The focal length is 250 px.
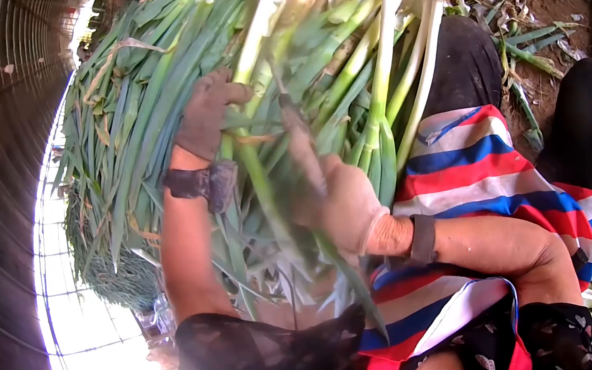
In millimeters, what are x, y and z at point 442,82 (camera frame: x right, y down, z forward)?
(212, -148, 303)

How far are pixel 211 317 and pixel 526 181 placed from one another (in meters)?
0.447

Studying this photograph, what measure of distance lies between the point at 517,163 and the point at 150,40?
0.626 m

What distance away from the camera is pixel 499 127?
267 millimetres

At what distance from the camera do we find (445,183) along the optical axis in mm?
312

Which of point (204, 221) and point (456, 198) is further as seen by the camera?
point (204, 221)

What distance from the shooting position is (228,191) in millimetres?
327

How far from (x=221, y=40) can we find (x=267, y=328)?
43.5 centimetres

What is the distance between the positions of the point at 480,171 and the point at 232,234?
1.277 ft

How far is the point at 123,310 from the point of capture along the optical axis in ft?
7.716

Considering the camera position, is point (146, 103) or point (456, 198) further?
point (146, 103)

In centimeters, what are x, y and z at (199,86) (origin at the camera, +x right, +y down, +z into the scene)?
(-12.5, -12.4, 29.0)

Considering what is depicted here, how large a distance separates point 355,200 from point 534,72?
76.0 cm

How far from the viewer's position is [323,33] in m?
0.349

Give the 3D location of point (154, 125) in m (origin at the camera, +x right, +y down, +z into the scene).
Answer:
(-0.233, -0.094, 0.360)

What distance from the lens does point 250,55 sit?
0.314m

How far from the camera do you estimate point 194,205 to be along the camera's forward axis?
12.30 inches

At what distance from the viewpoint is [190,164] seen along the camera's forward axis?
11.74 inches

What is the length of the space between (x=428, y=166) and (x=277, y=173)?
0.764 feet

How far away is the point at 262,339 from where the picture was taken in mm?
240
